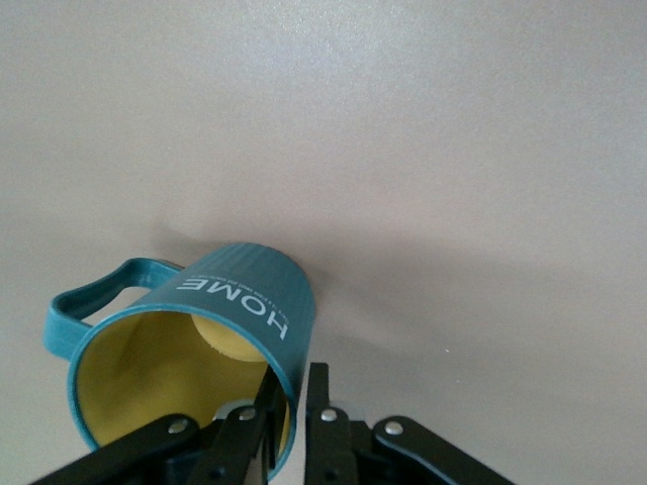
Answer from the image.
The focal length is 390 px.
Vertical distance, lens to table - 218 mm
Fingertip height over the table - 75 mm
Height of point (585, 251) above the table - 0 mm
